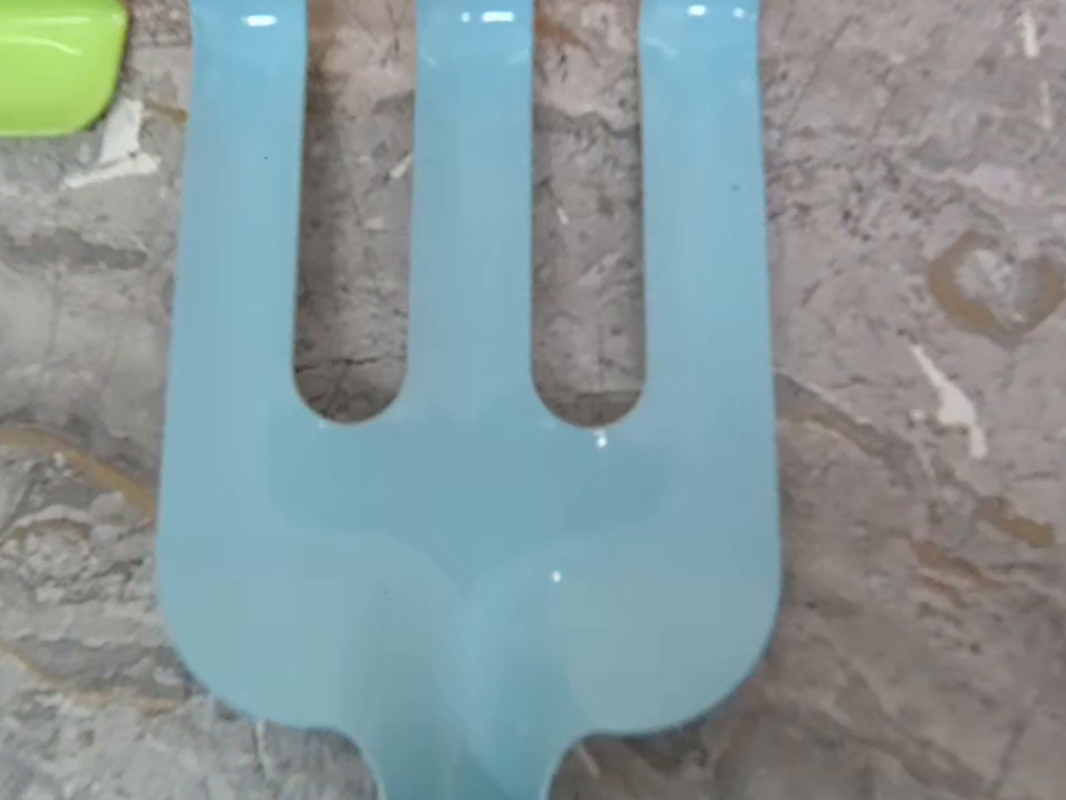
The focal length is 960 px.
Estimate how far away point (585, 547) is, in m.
0.102
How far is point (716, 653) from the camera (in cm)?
10.0
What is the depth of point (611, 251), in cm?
11.5
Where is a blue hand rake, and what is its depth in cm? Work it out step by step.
Position in the image: (470, 583)
Endpoints: (160, 505), (777, 511)
Span in pixels = √((777 − 160)² + (511 − 505)²) = 617 px
True span ≈ 6.7 cm
Distance from the camera = focal length × true span / span in pixels = 960 × 6.7 / 617 = 10.4 cm
